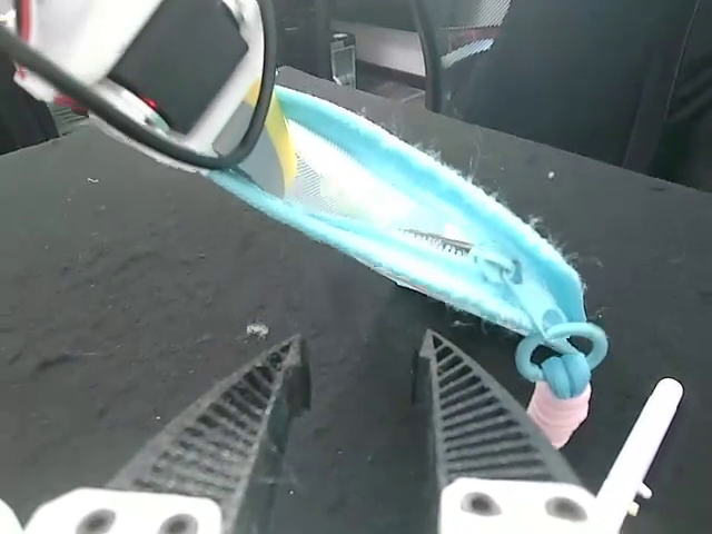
Question: What's the length of the vector from the white pen at [640, 446] to point [470, 486]? (Unit: mm) A rough figure will do.
Answer: 193

Question: What's the length of the vector from point [689, 18] to point [312, 365]? (Unit: mm) A rough figure will do.
Answer: 555

Question: What's the length of the vector from point [574, 126] to point [169, 167]? (Unit: mm) A rough figure will do.
Answer: 512

Question: What's the length of the vector from point [457, 71] to point [266, 91]? (Unit: mm) A rough figure will do.
Answer: 712

